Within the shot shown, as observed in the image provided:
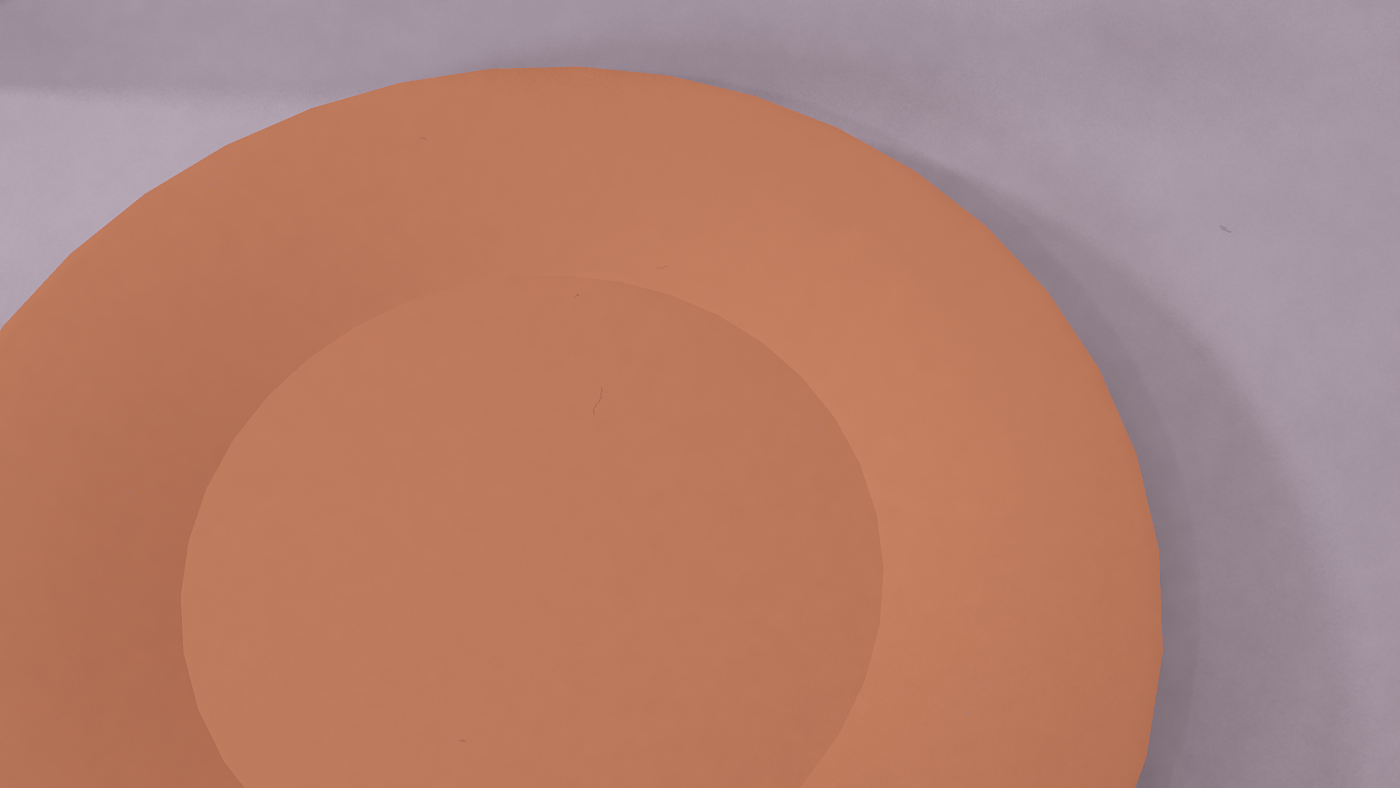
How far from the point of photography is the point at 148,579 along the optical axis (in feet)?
0.999

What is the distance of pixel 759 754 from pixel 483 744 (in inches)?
2.07

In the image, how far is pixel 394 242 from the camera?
348 mm

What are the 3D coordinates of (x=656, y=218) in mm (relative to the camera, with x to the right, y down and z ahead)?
(-10, -40, 351)

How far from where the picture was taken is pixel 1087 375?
0.320 m

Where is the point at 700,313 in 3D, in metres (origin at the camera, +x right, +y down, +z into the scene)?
(0.000, -0.018, 0.344)

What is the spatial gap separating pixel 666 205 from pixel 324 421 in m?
0.092

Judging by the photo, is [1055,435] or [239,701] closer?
[239,701]

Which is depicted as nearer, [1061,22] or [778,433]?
[778,433]

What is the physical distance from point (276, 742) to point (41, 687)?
1.77 inches

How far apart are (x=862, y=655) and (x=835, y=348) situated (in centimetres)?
7.1

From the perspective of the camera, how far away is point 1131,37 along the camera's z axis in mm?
398

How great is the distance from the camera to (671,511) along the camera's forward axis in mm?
317

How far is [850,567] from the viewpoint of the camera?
0.310m

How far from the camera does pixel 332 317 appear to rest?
340mm

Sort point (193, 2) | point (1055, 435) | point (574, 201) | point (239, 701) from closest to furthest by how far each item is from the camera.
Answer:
point (239, 701), point (1055, 435), point (574, 201), point (193, 2)

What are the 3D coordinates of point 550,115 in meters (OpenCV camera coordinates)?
(-0.035, -0.066, 0.360)

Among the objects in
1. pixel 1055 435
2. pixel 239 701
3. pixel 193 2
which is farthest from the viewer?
pixel 193 2

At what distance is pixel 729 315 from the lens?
13.50 inches

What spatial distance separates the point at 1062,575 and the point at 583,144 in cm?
14.8

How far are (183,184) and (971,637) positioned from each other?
0.656ft

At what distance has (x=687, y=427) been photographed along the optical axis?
328mm

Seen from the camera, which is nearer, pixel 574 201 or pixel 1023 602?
pixel 1023 602
